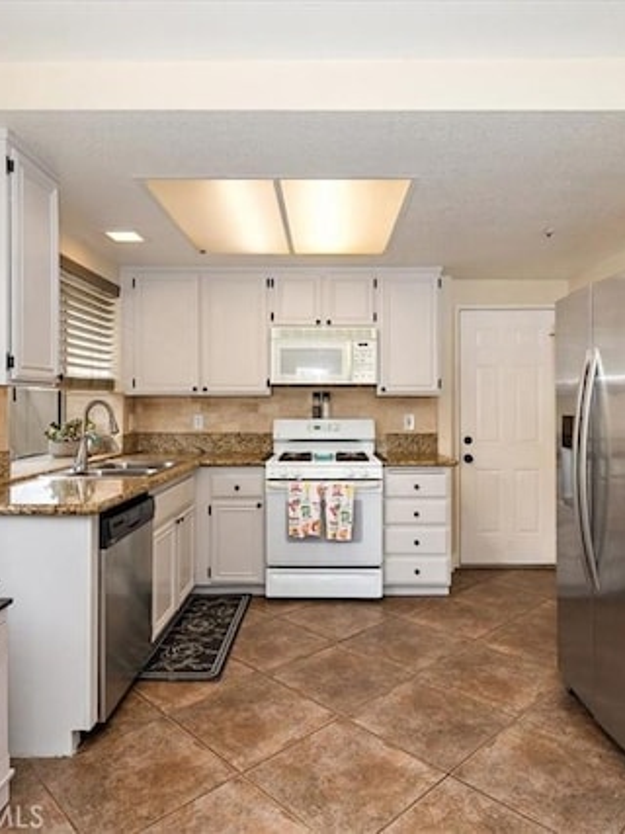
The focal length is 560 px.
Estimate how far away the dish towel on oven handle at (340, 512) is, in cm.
353.5
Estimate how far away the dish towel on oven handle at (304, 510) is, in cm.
354.3
